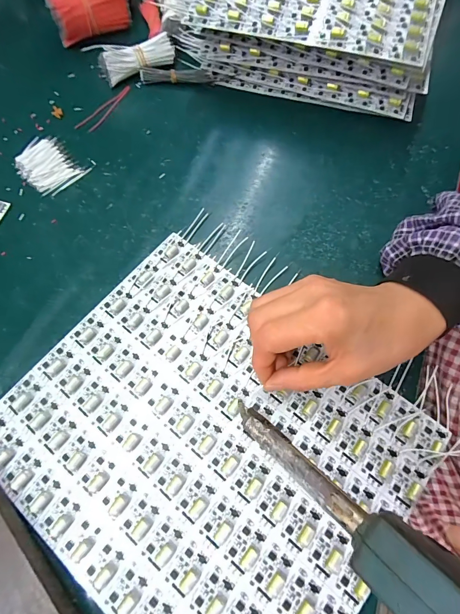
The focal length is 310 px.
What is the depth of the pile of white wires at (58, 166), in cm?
33.7
